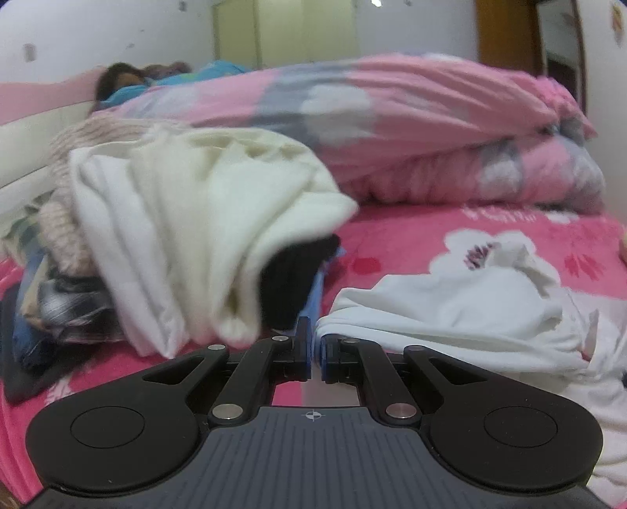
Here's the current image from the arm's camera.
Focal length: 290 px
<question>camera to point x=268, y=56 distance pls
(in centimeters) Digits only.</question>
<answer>170.5</answer>
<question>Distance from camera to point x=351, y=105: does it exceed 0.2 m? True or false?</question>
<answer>True.</answer>
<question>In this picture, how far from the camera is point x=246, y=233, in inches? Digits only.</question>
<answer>11.6</answer>
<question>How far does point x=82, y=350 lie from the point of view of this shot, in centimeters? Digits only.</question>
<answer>27.6</answer>
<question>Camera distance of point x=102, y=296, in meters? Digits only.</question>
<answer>0.260</answer>
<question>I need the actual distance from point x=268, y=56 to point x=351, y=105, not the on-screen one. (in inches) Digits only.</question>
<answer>69.1</answer>
